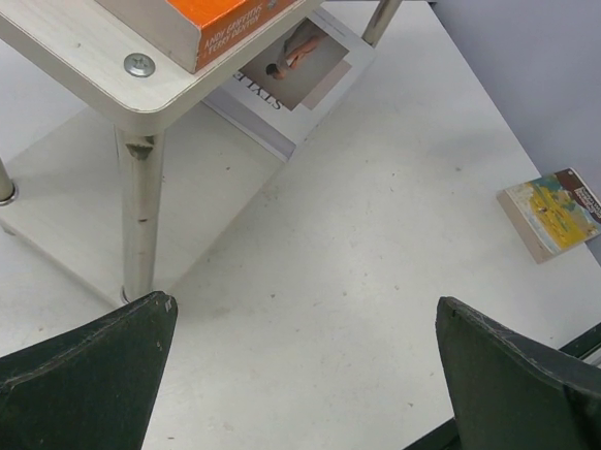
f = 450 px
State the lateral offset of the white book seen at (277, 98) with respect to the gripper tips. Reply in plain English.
Centering the tool tip on the white book seen at (277, 98) calls for a sideways translation of 5 centimetres left.
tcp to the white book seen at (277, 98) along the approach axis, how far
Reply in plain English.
Along the tool axis, the white book seen at (277, 98) sits beyond the tool tip by 39 centimetres.
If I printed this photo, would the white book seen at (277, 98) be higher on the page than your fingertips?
Yes.
